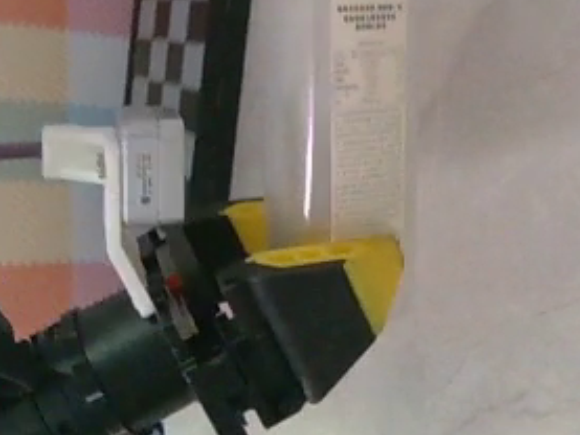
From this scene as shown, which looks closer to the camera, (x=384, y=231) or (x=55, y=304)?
(x=384, y=231)

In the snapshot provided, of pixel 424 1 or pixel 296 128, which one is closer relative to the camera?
pixel 296 128

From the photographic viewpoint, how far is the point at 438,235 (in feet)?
1.684

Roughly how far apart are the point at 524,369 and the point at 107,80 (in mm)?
655

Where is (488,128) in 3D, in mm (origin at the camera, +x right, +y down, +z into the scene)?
(117, -52, 474)

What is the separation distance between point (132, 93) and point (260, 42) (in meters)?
0.200

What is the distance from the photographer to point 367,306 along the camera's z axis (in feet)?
1.053

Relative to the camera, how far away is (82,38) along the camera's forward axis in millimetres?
951

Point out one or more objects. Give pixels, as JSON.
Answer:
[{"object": "clear bottle", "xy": [336, 47]}]

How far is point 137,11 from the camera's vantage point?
0.843m

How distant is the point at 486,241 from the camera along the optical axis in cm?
47.7

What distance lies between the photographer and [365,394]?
0.581 m

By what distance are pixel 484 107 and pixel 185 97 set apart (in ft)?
1.110

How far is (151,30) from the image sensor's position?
81.0cm

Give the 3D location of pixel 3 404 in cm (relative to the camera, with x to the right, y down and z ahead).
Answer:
(-10.6, 6.9, 32.3)

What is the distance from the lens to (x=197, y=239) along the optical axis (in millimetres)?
369

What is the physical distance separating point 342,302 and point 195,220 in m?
0.087

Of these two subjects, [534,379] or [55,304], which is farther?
[55,304]
